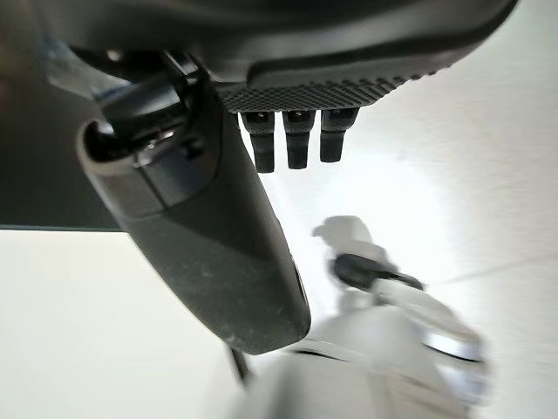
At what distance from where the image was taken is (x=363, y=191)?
58.0 centimetres

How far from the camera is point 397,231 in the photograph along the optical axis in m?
0.57

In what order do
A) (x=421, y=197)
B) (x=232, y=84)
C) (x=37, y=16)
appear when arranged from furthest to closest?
1. (x=421, y=197)
2. (x=232, y=84)
3. (x=37, y=16)

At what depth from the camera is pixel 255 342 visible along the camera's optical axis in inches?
3.61

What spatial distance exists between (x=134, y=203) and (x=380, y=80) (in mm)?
63

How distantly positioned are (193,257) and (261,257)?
1.8 centimetres

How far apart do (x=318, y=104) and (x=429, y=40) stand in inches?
1.43

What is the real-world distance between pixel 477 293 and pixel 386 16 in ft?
2.14

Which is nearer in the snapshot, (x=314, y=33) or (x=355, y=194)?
(x=314, y=33)

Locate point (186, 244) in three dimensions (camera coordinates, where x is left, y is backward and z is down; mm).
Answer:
(21, -60, 6)

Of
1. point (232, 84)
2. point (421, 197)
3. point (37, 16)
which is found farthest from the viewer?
point (421, 197)

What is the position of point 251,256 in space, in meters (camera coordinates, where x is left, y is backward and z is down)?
(0.007, -0.069, 0.010)

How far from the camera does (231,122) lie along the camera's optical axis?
0.197ft

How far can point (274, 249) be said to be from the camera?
0.08 meters

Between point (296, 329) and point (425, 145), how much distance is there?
21.91 inches

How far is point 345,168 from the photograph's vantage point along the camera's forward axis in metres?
0.58

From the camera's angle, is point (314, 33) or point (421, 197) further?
point (421, 197)

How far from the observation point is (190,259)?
0.06 meters

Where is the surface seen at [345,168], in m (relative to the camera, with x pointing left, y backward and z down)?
(-0.148, -0.584, -0.111)

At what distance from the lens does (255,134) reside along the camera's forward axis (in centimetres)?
14.1

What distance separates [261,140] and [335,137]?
5.2 centimetres

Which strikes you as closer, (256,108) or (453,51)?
(453,51)

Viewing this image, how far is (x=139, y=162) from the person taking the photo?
49 millimetres
